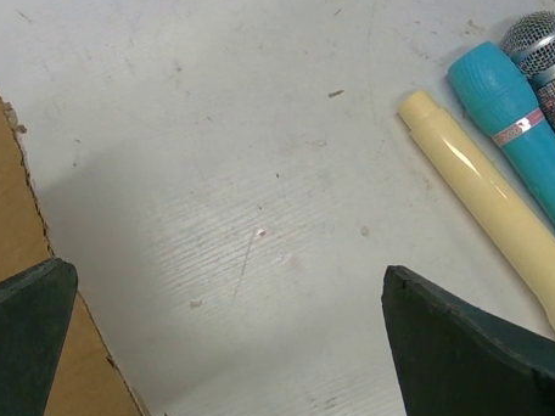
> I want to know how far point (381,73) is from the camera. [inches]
16.6
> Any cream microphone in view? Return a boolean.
true
